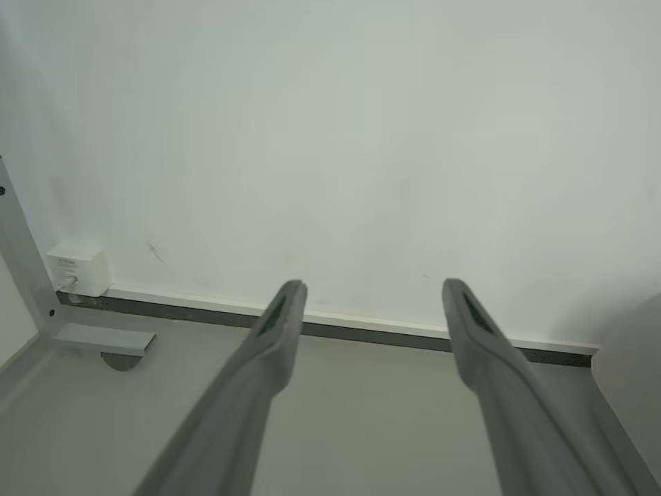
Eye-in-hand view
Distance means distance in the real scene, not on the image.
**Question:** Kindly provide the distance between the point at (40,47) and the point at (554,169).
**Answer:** 79.6 cm.

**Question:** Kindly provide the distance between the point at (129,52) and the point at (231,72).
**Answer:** 14.3 cm.

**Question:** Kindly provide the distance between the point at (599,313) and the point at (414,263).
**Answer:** 42.3 cm.

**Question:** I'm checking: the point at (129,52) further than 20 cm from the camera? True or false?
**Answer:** True.

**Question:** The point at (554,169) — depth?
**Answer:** 51.3 cm.

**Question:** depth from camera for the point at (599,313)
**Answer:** 65.8 cm.

